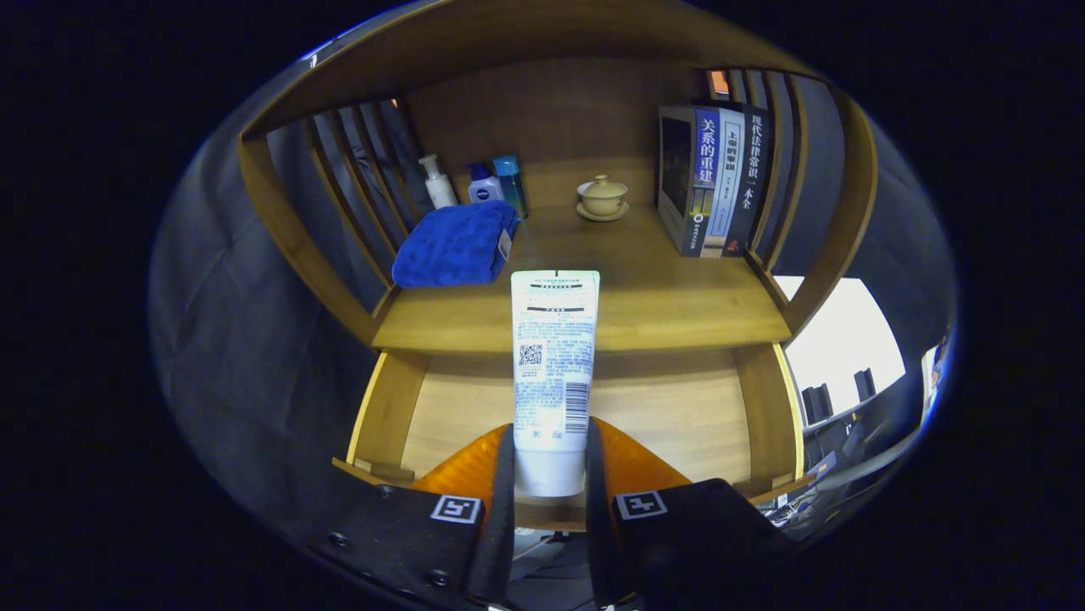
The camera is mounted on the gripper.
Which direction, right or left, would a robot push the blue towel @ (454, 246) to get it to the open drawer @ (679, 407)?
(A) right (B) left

A

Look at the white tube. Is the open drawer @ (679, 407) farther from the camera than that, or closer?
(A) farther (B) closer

A

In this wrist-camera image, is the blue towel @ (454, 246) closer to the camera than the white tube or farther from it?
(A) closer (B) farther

B

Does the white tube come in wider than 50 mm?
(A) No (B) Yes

A

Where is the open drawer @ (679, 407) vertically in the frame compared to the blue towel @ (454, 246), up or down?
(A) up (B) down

B

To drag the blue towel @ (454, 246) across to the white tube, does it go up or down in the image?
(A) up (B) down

B

